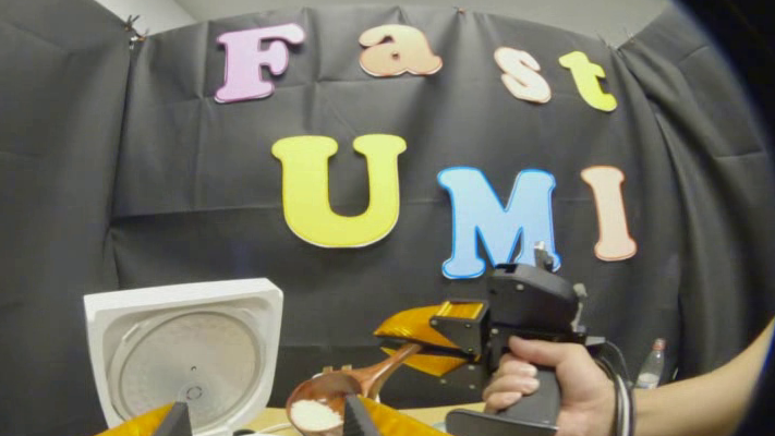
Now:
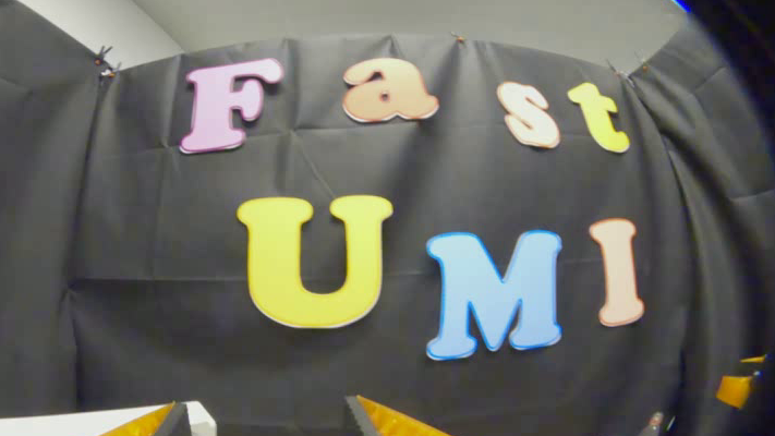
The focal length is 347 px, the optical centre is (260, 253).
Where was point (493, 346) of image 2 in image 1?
[500, 268]
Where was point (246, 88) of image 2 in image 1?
[273, 48]
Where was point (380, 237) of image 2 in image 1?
[397, 169]
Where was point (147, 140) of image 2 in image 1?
[182, 93]
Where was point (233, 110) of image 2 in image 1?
[262, 66]
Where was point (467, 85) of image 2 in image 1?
[467, 48]
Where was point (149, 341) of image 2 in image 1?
[191, 269]
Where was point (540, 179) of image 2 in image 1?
[534, 128]
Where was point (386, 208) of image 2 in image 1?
[401, 145]
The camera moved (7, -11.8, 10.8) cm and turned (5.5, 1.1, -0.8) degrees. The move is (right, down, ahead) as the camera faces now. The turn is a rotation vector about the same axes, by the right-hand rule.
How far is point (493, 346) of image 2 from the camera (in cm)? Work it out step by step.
Match in image 1: (500, 268)
Lens distortion: too large to triangulate
Depth by eye ≈ 64.3 cm
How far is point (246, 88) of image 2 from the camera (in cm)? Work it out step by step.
Match in image 1: (273, 48)
Lens distortion: too large to triangulate
Depth by eye ≈ 91.9 cm
